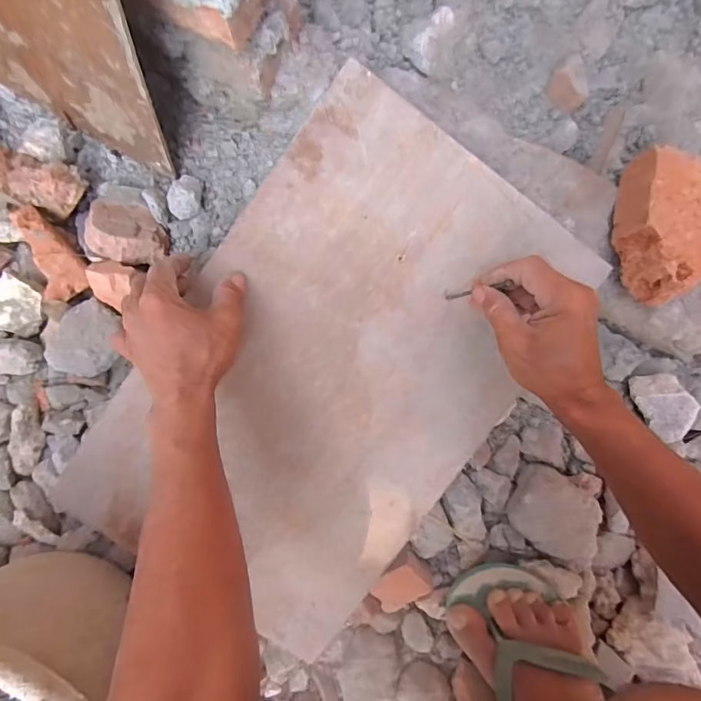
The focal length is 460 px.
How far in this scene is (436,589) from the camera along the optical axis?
0.483m

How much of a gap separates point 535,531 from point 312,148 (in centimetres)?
41.6

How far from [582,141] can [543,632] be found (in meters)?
0.485

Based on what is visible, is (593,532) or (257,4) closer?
(257,4)

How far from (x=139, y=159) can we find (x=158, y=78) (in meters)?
0.077

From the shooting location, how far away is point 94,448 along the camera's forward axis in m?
0.411

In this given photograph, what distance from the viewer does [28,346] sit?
45.7 cm

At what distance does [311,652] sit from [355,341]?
0.311m

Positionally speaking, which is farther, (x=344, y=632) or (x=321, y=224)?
(x=344, y=632)

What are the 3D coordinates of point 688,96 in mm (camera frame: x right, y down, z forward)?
(334, -251, 454)

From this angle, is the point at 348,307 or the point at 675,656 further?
the point at 675,656

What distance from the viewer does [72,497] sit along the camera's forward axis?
431 millimetres

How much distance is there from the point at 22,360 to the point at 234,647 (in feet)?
1.178

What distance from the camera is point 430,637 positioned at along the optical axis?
481 millimetres

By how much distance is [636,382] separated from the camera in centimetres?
45.7

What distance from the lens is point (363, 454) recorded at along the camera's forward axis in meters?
0.432

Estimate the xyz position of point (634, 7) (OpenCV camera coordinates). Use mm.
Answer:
(287, -347, 464)

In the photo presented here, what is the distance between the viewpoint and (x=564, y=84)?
432 millimetres

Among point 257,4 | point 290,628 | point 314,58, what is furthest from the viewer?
point 290,628

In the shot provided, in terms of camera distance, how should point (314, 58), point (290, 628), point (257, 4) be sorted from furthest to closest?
point (290, 628)
point (314, 58)
point (257, 4)

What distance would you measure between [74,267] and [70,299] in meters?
0.032

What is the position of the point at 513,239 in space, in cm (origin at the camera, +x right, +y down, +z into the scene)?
(14.8, -10.1, 41.7)

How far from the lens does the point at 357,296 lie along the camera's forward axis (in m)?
0.415
